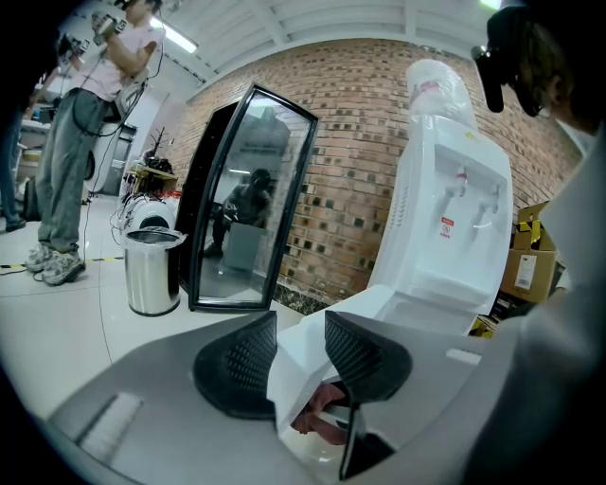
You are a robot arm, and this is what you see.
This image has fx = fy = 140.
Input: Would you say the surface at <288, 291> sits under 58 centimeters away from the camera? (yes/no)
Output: No
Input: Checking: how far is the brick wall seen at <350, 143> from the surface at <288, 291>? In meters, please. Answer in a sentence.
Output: The estimated distance from the surface at <288, 291> to the brick wall seen at <350, 143> is 0.904 meters.
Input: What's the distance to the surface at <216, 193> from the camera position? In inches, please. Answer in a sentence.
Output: The camera sees the surface at <216, 193> at a depth of 18.9 inches.
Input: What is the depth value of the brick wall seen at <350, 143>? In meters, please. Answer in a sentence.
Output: The estimated depth of the brick wall seen at <350, 143> from the camera is 0.674 meters.
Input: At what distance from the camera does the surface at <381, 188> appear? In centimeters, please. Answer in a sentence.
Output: The distance between the lens and the surface at <381, 188> is 62.4 centimeters.
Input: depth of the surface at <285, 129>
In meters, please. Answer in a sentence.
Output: The estimated depth of the surface at <285, 129> from the camera is 0.554 meters.
